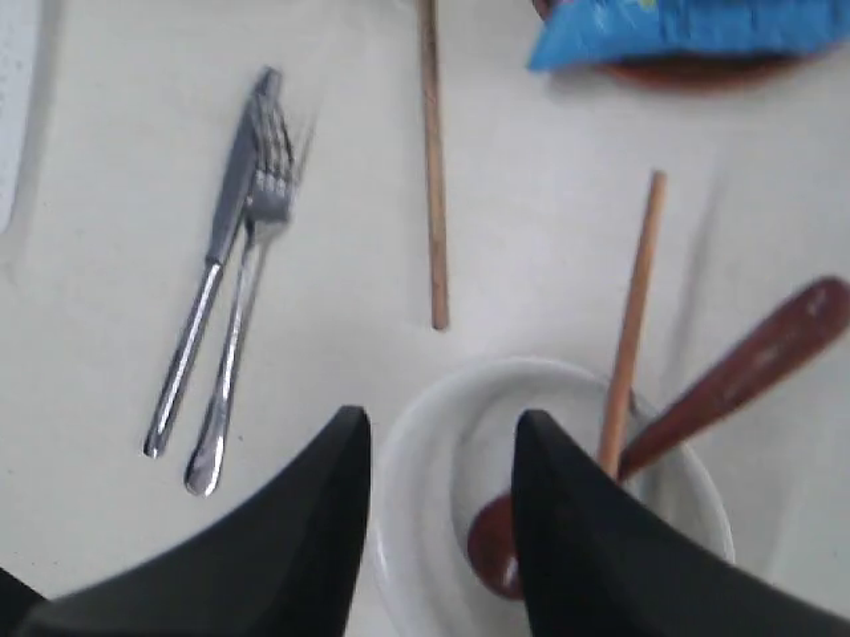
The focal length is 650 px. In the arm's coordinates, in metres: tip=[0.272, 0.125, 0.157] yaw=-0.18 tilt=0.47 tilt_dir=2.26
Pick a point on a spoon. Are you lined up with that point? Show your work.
Spoon: pixel (813, 317)
Spot straight below the gripper: (543, 371)
Gap right in the image ≈ 0.075 m
Gap up in the image ≈ 0.026 m
Image right, in the arm's axes = (cos(yaw), sin(yaw)) = (cos(-0.18), sin(-0.18)) = (0.984, -0.179)
Image up, in the arm's axes = (-sin(yaw), cos(yaw)) = (0.179, 0.984)
Move = gap right * image right + gap up * image up = 0.075 * (0.984, -0.179) + 0.026 * (0.179, 0.984) = (0.078, 0.012) m
Goal = tip + move = (0.272, 0.125) + (0.078, 0.012) = (0.350, 0.137) m
Distance to move = sqrt(0.078^2 + 0.012^2) = 0.079 m
Lined up (within 0.02 m)? 0.079 >= 0.02, so no
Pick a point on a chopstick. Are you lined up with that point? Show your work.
Chopstick: pixel (612, 437)
Spot straight below the gripper: (543, 371)
Gap right in the image ≈ 0.024 m
Gap up in the image ≈ -0.017 m
Image right, in the arm's axes = (cos(yaw), sin(yaw)) = (cos(-0.18), sin(-0.18)) = (0.984, -0.179)
Image up, in the arm's axes = (-sin(yaw), cos(yaw)) = (0.179, 0.984)
Move = gap right * image right + gap up * image up = 0.024 * (0.984, -0.179) + (-0.017) * (0.179, 0.984) = (0.021, -0.021) m
Goal = tip + move = (0.272, 0.125) + (0.021, -0.021) = (0.293, 0.104) m
Distance to move = sqrt(0.021^2 + (-0.021)^2) = 0.030 m
Lined up (within 0.02 m)? 0.030 >= 0.02, so no
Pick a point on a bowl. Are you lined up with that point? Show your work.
Bowl: pixel (444, 463)
Spot straight below the gripper: (543, 371)
Gap right in the image ≈ -0.044 m
Gap up in the image ≈ -0.047 m
Image right, in the arm's axes = (cos(yaw), sin(yaw)) = (cos(-0.18), sin(-0.18)) = (0.984, -0.179)
Image up, in the arm's axes = (-sin(yaw), cos(yaw)) = (0.179, 0.984)
Move = gap right * image right + gap up * image up = -0.044 * (0.984, -0.179) + (-0.047) * (0.179, 0.984) = (-0.052, -0.038) m
Goal = tip + move = (0.272, 0.125) + (-0.052, -0.038) = (0.220, 0.087) m
Distance to move = sqrt((-0.052)^2 + (-0.038)^2) = 0.064 m
Lined up (within 0.02 m)? 0.064 >= 0.02, so no
